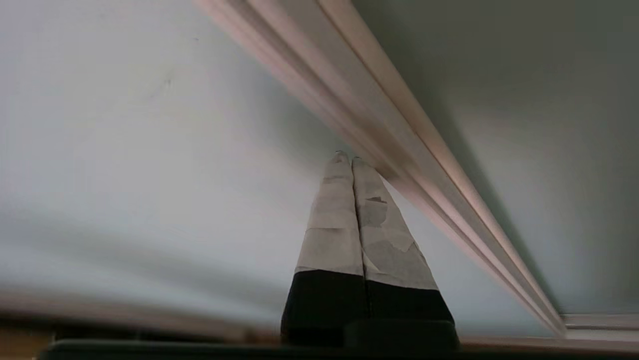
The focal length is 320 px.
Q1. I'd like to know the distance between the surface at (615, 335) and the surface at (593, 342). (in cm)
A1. 3.5

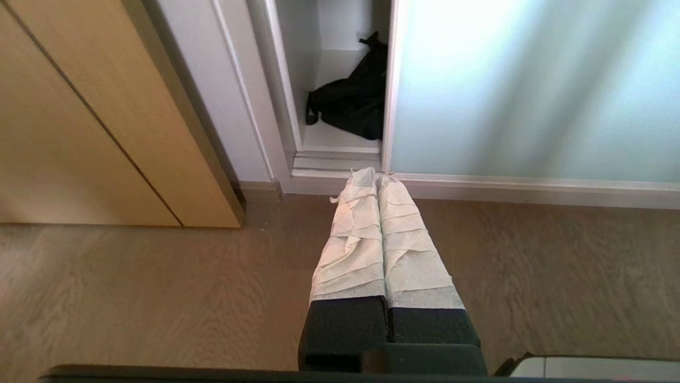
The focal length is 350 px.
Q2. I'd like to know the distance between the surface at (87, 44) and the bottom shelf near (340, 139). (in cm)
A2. 61.6

